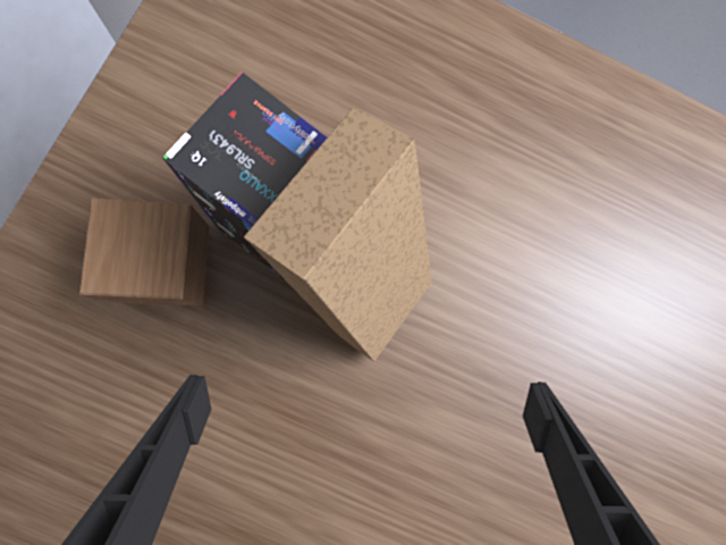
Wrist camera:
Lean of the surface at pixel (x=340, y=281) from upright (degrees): 21°
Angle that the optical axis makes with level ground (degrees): 79°
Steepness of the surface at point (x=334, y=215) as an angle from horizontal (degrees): 21°
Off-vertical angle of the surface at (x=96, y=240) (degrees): 90°
